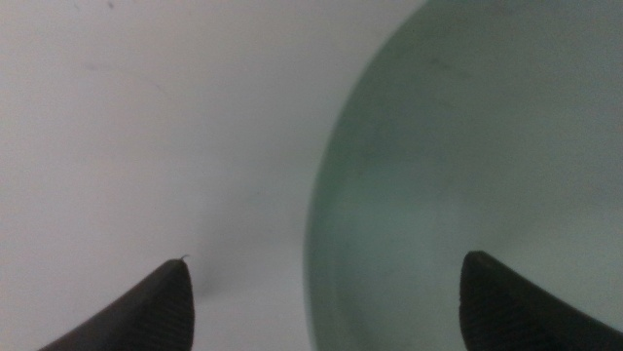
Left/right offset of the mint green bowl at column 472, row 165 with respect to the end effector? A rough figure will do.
About 5 cm right.
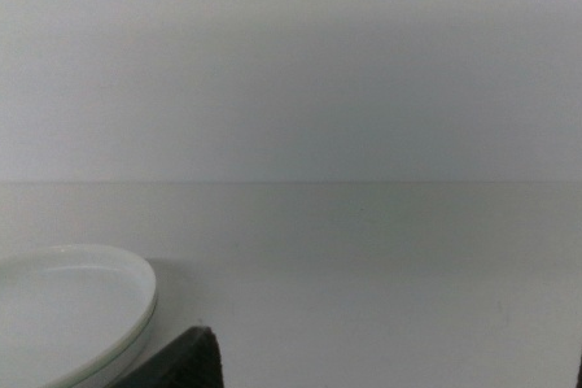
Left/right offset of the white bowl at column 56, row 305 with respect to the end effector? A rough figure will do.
About 25 cm left.
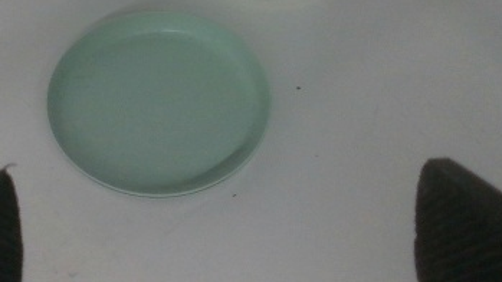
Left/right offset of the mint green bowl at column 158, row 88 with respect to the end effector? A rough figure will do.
About 4 cm left.
